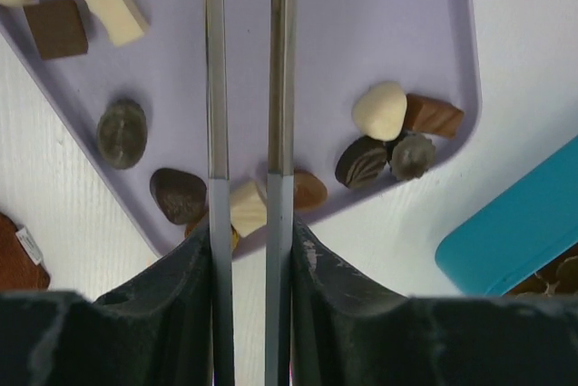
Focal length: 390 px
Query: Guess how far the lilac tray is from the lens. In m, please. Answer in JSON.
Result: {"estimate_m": 0.211}
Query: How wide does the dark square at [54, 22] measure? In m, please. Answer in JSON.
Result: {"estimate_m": 0.022}
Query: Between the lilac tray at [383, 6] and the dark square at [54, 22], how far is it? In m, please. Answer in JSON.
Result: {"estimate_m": 0.163}
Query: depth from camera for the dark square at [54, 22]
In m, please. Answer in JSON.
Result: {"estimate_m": 0.167}
